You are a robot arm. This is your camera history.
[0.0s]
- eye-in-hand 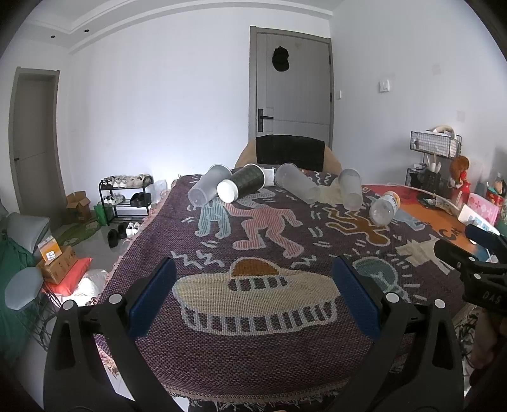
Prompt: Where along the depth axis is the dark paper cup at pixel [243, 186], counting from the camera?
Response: Approximately 0.52 meters.

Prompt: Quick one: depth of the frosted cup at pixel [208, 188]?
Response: Approximately 0.50 meters.

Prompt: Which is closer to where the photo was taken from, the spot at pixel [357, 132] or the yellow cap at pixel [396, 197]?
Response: The yellow cap at pixel [396, 197].

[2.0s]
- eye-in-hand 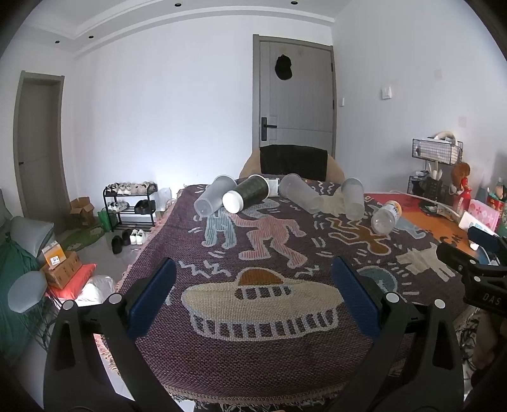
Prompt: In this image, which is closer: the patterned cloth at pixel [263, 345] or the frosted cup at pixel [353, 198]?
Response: The patterned cloth.

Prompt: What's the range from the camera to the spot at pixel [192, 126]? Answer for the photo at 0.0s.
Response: Approximately 1.75 meters.

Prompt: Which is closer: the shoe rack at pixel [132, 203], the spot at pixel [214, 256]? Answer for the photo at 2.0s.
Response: The spot at pixel [214, 256].

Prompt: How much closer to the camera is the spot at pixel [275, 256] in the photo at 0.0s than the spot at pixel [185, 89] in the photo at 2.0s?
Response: 1.32 meters.

